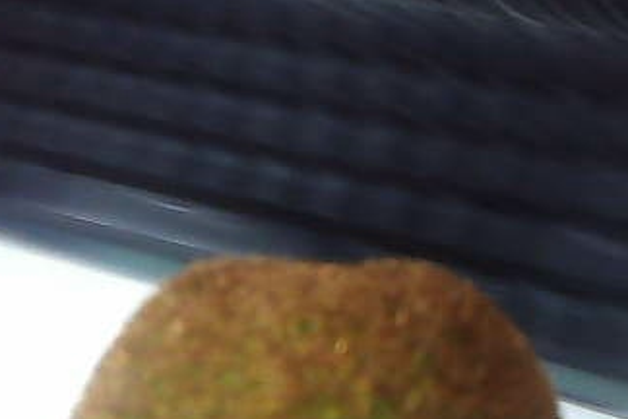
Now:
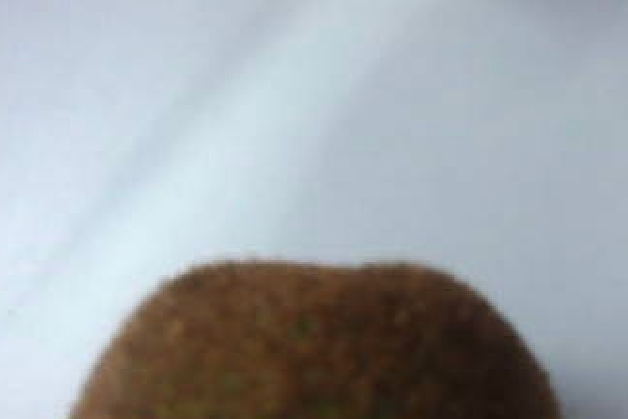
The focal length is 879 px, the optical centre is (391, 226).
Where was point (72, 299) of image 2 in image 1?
out of view
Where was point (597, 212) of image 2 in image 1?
out of view
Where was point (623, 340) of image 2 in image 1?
out of view
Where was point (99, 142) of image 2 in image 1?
out of view
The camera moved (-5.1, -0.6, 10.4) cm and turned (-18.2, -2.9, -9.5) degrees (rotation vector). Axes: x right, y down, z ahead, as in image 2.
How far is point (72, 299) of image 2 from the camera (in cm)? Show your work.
Match in image 1: out of view, so can't triangulate
Depth by eye ≈ 19.7 cm
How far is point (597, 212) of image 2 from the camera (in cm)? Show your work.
Match in image 1: out of view, so can't triangulate
Depth by eye ≈ 17.7 cm
